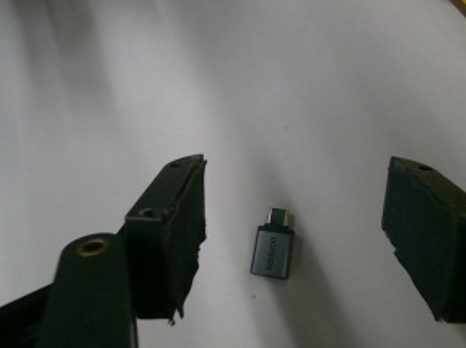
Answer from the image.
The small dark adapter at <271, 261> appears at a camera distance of 13.3 centimeters.
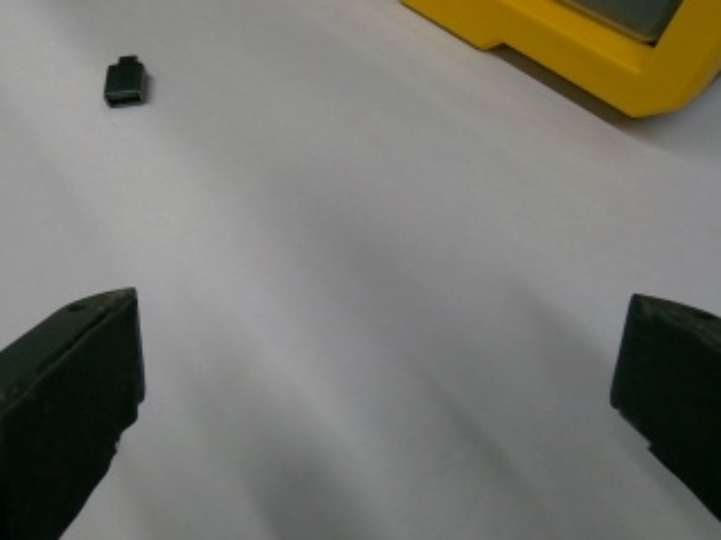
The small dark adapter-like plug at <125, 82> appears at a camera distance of 19.1 centimeters.
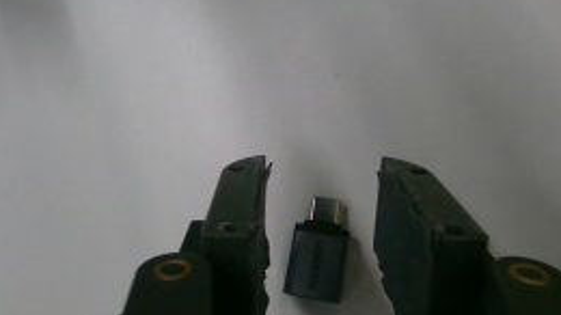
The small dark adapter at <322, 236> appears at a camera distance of 12.0 centimeters.
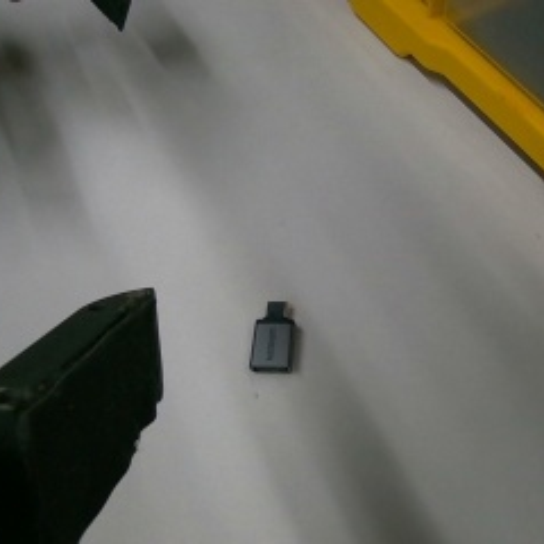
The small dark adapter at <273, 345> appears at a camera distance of 17.5 centimeters.
